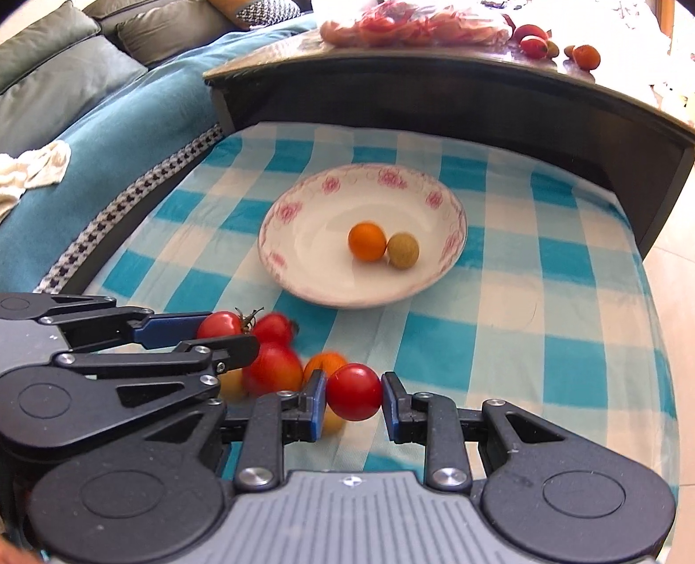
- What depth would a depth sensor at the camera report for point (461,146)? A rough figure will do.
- 0.34m
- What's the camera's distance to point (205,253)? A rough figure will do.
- 0.33m
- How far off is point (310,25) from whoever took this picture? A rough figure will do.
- 0.67m
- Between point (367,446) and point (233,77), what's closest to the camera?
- Point (367,446)
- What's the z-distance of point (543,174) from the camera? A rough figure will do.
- 0.32m
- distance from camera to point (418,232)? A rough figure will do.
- 0.30m
